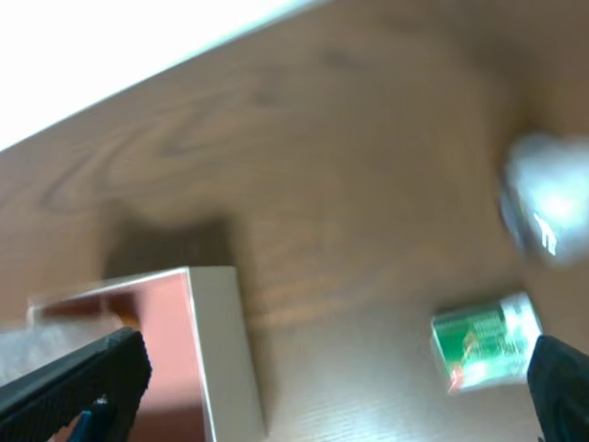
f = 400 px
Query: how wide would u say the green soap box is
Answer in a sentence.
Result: To fit around the green soap box, the fingers should spread 8.9 cm.
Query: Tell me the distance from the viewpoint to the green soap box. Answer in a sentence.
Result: From where the picture was taken, the green soap box is about 35.0 cm away.
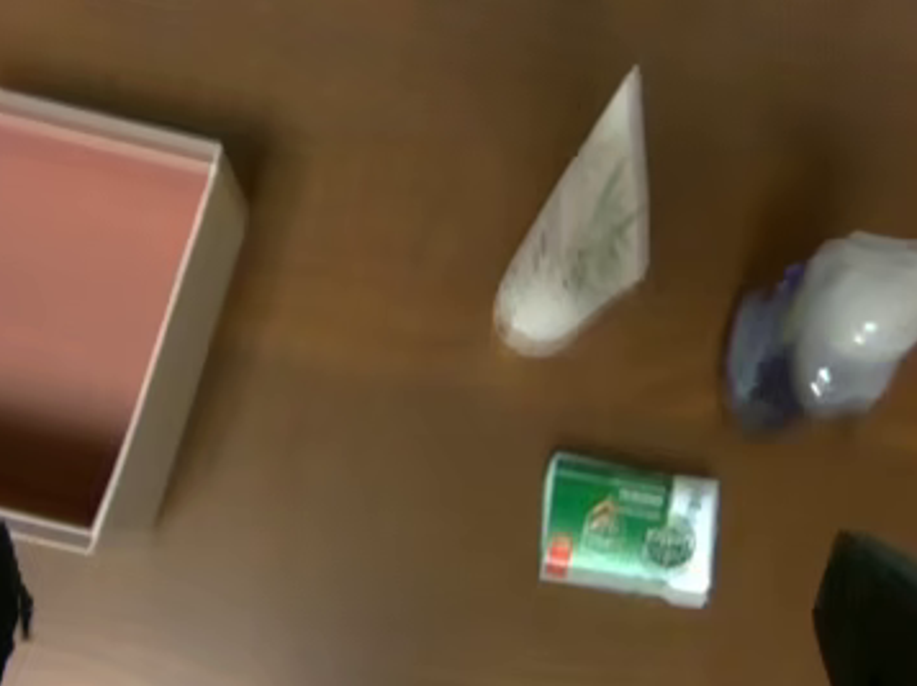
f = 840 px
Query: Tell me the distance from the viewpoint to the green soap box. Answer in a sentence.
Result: From where the picture was taken, the green soap box is about 42.4 cm away.
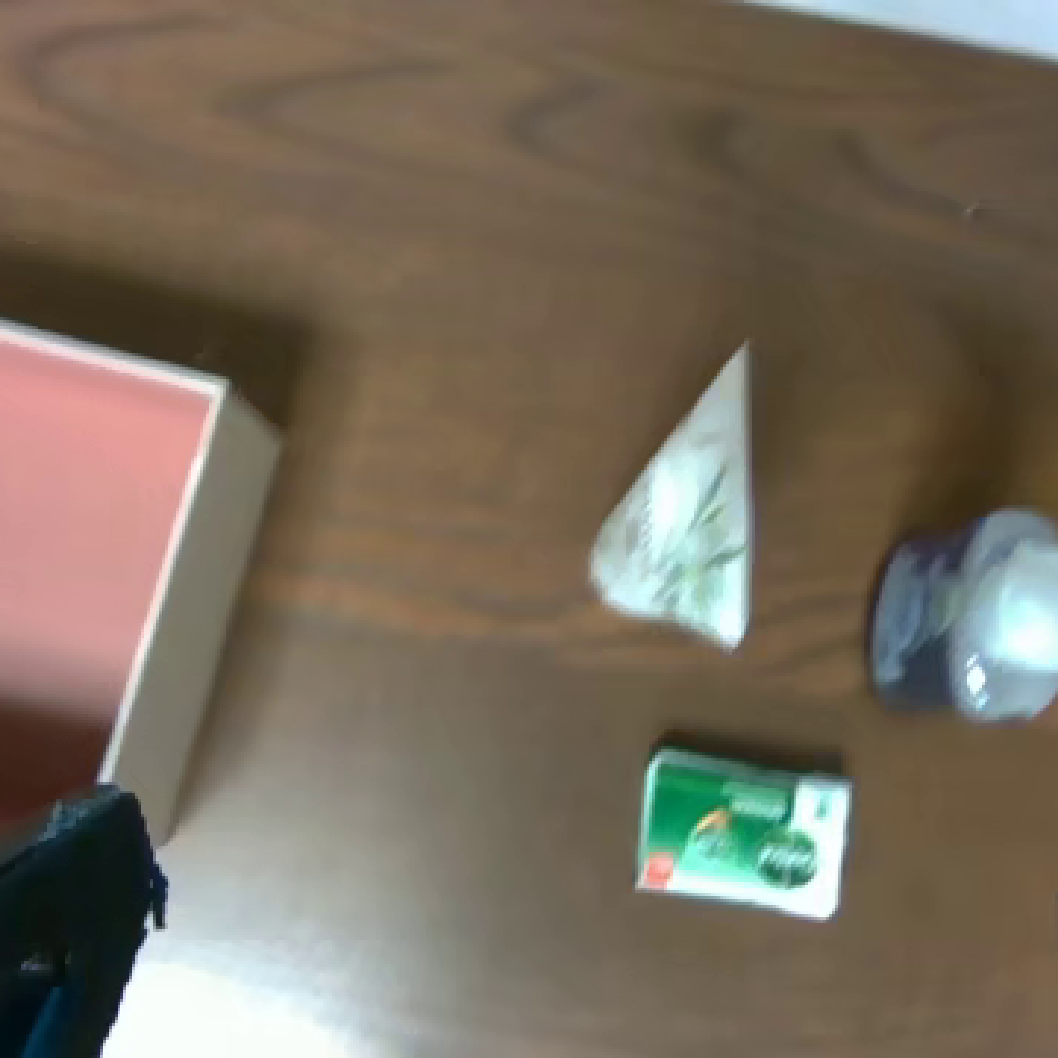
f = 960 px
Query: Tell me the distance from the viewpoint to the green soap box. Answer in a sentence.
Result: From where the picture was taken, the green soap box is about 40.6 cm away.
